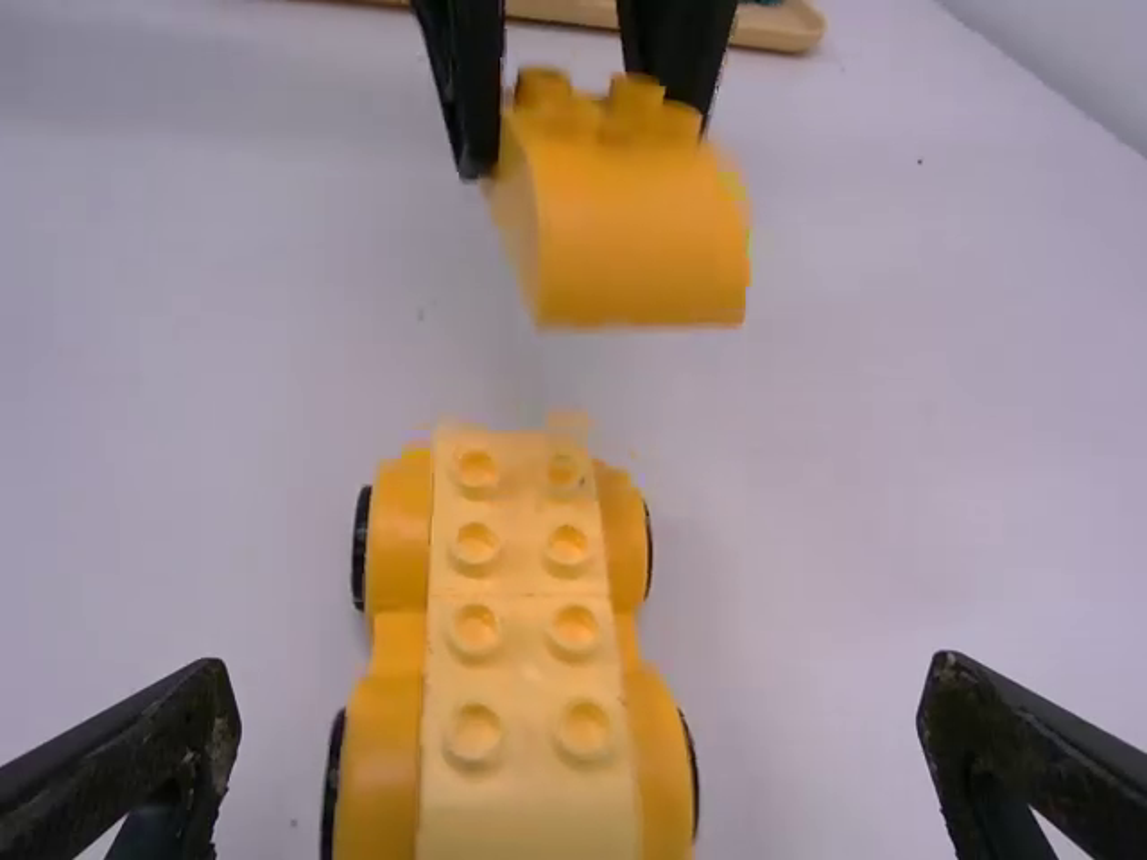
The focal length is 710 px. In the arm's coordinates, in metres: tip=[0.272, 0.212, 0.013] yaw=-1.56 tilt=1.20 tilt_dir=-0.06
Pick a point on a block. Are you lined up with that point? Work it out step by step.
Block: at (637, 223)
Going straight down, the gripper lands at: (564, 733)
Offset right in the picture ≈ 0.001 m
Offset up in the picture ≈ 0.048 m
Picture right, in the arm's axes = (cos(yaw), sin(yaw)) = (cos(-1.56), sin(-1.56)) = (0.011, -1.000)
Picture up, in the arm's axes = (-sin(yaw), cos(yaw)) = (1.000, 0.011)
Move = offset right · picture right + offset up · picture up = 0.001 · (0.011, -1.000) + 0.048 · (1.000, 0.011) = (0.048, 0.000) m
New position = tip + move = (0.272, 0.212) + (0.048, 0.000) = (0.320, 0.212) m
Length of the move = √(0.048² + 0.000²) = 0.048 m
Lined up (within 0.02 m)? 0.048 ≥ 0.02, so no
